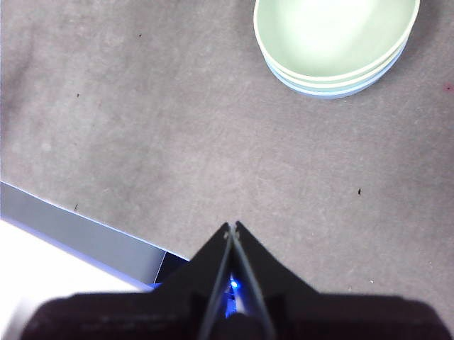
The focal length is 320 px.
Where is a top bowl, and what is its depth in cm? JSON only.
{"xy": [317, 40], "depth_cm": 36.0}
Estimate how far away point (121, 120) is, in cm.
42.2
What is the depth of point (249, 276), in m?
0.09
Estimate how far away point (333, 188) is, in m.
0.33
